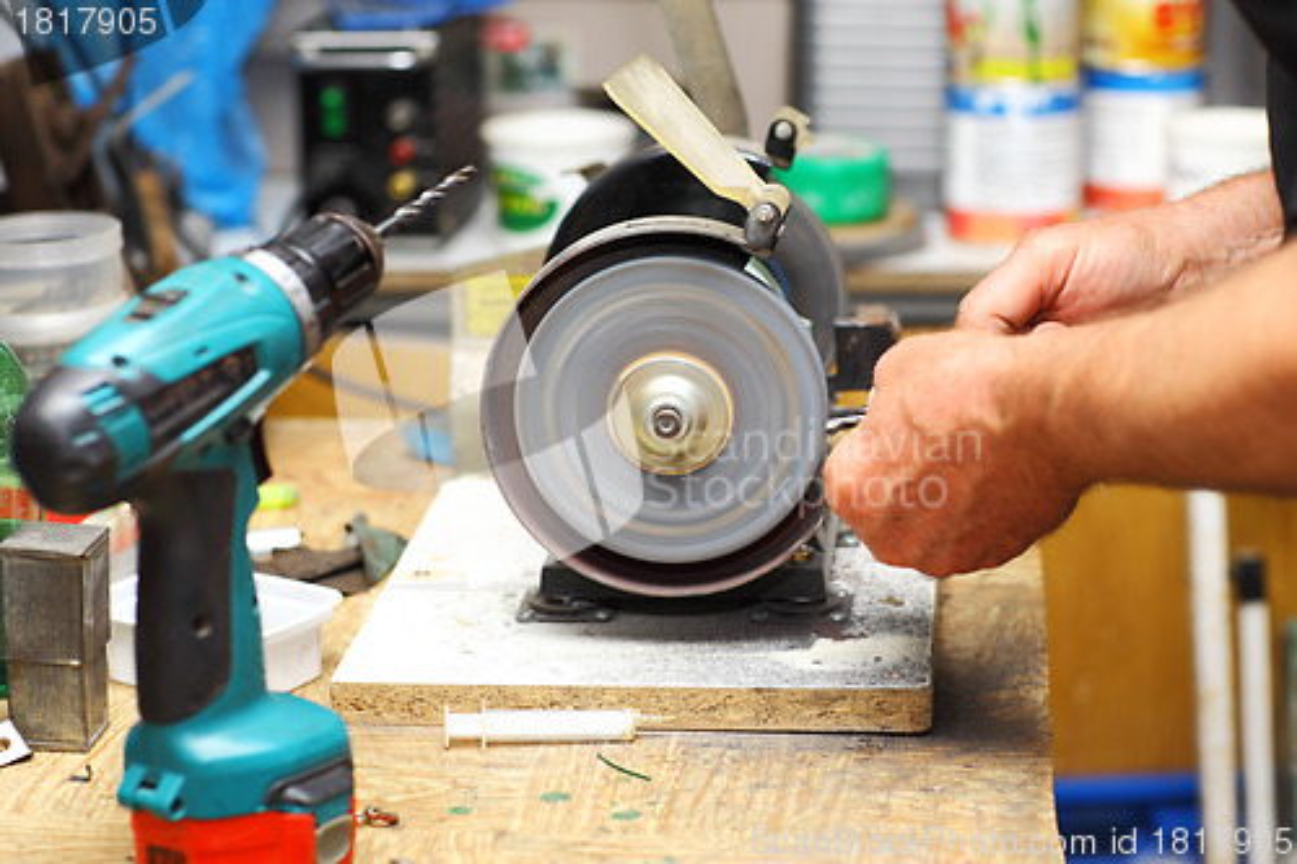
Question: Would a 0.1 m slot accommodate the bench grinder located at (x=670, y=364) widthwise? Yes or no?
Answer: No

Question: the green object on shelf located at (x=841, y=180), width
[m] Just the number.
Answer: 0.10

Question: How long is the white plastic rod located at (x=540, y=727), as best you can tell, in m? Just the number.
Answer: 0.09

Question: What distance separates the drill bit located at (x=424, y=201) from the white plastic rod located at (x=540, y=727), in m? Just the number.
Answer: 0.28

Question: How wide is the paint can located at (x=1012, y=159), for grasping purposes, in m? Just the number.
Answer: 0.12

Question: Which one is closer to the lens, the white plastic rod located at (x=540, y=727) or the green object on shelf located at (x=841, y=180), in this image?
Answer: white plastic rod

